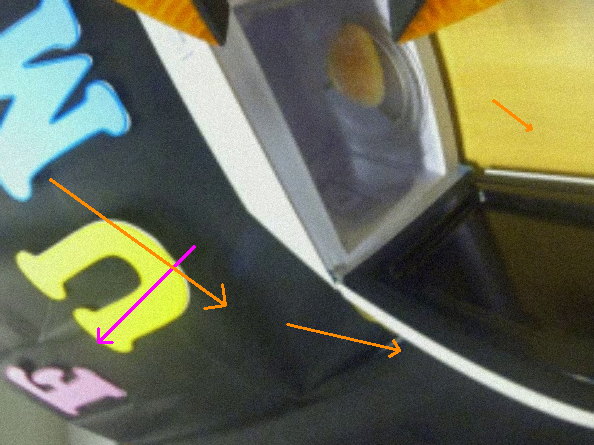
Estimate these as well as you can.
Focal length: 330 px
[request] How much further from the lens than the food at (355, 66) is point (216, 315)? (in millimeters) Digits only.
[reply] 374
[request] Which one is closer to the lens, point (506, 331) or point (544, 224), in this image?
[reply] point (506, 331)
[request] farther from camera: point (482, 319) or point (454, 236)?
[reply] point (454, 236)
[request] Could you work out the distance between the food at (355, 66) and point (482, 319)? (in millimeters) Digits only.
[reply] 300
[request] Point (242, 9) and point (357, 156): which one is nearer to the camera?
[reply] point (242, 9)
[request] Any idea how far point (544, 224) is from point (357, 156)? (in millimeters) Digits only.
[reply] 286
